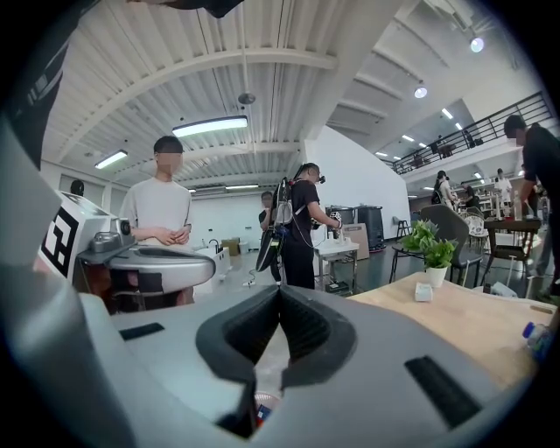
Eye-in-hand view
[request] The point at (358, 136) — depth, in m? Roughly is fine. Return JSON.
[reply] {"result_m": 5.8}
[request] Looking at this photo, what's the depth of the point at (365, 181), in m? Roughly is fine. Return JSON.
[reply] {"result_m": 3.1}
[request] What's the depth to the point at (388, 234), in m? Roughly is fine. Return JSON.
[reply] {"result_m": 3.2}
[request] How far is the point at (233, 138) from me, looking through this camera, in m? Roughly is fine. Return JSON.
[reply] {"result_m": 2.4}
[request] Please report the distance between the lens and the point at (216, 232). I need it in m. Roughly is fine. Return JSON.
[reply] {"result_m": 5.1}
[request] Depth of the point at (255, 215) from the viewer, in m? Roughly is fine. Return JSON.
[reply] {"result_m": 5.3}
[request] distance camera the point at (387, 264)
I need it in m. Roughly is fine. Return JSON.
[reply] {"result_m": 1.8}
